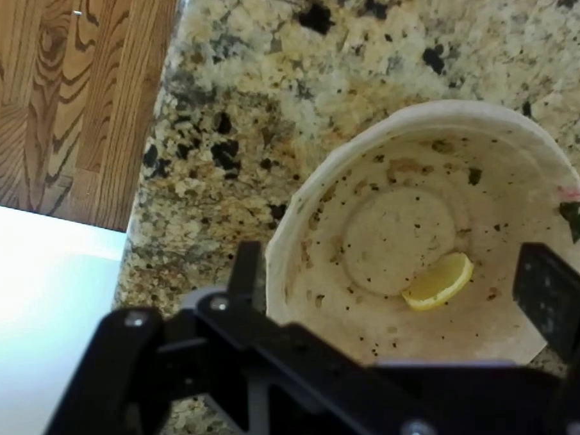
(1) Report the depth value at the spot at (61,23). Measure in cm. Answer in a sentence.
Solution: The camera is separated from the spot at (61,23) by 119 centimetres.
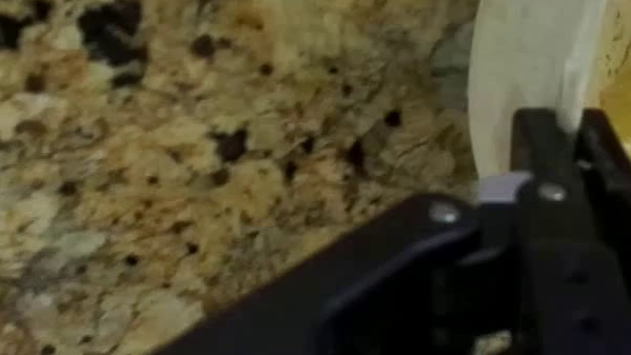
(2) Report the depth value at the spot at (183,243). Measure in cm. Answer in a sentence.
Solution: The camera is separated from the spot at (183,243) by 25 centimetres.
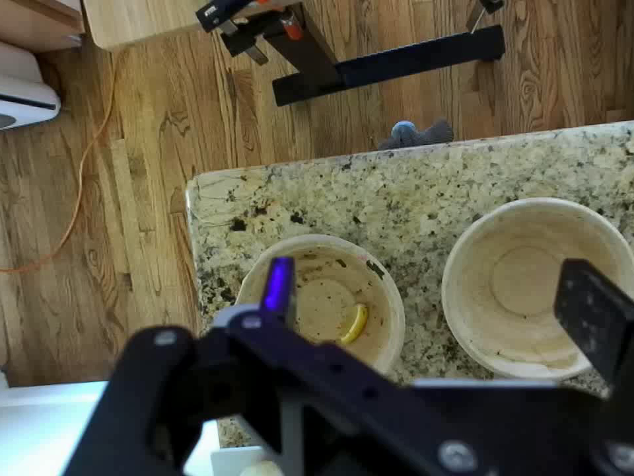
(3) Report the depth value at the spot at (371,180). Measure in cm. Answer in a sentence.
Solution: The camera is separated from the spot at (371,180) by 61 centimetres.
